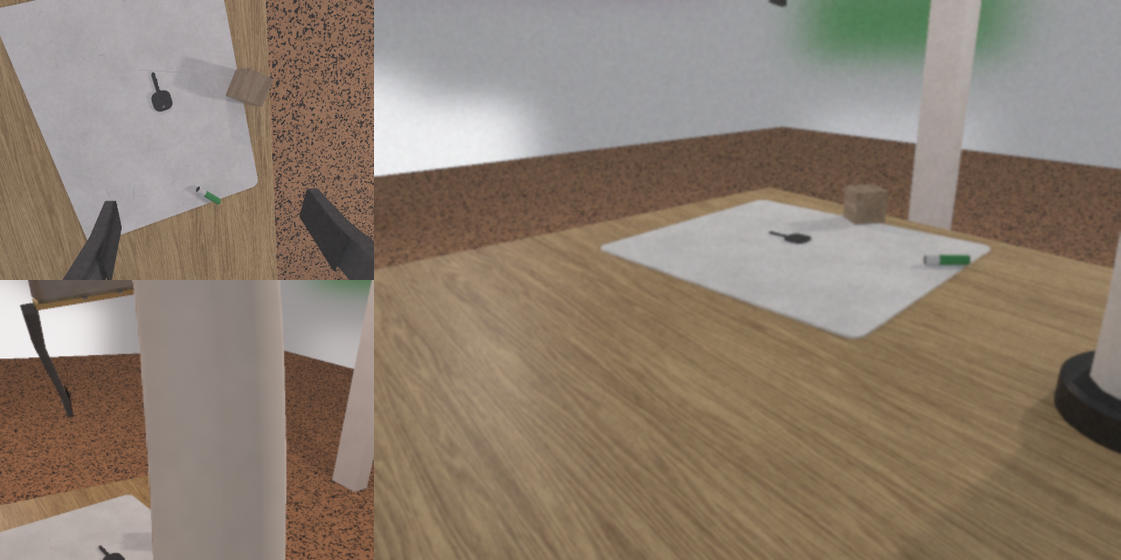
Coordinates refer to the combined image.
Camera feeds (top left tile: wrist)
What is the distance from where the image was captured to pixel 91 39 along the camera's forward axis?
12.39 inches

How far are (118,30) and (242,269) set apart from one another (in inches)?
17.30

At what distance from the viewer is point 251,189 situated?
0.425m

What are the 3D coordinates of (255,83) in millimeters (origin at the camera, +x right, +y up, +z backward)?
(91, 75, -341)

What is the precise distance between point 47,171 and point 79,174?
1.63 inches

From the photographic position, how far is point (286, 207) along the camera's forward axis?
1255 mm

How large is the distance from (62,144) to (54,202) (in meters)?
0.086

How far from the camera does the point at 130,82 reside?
0.338 metres

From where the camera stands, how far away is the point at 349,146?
4.177 ft

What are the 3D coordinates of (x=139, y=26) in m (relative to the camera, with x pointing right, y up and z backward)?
(-0.062, 0.147, -0.326)

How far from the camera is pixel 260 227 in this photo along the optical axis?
44.7 centimetres

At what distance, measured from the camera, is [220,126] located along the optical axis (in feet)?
1.262

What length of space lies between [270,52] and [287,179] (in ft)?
1.926

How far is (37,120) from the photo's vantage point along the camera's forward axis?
31.8cm

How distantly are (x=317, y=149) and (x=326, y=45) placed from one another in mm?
463

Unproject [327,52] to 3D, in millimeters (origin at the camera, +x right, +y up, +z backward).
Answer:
(608, 383, -1131)

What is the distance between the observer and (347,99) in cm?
121.1

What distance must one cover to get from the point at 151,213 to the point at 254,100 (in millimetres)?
226
